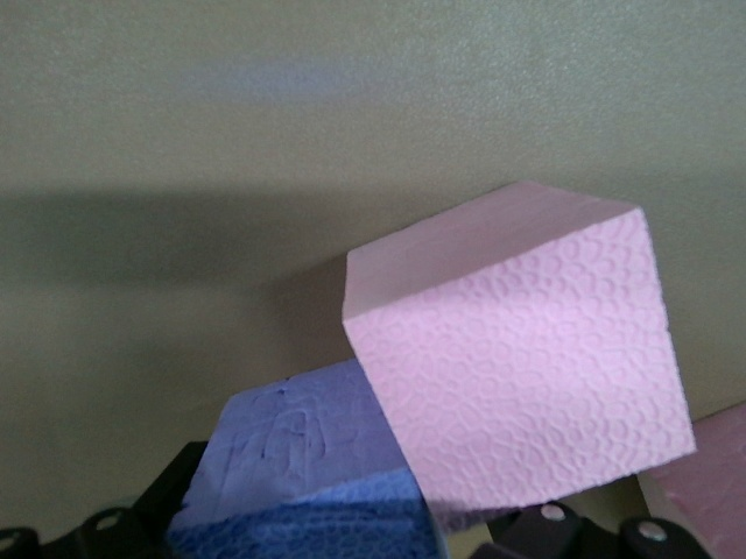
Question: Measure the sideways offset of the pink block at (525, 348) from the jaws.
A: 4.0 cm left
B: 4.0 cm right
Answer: B

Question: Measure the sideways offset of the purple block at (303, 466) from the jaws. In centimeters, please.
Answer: 0.8 cm left

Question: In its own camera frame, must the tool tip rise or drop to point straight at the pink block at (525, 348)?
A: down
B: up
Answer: B

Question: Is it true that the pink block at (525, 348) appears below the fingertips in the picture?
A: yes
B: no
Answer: B

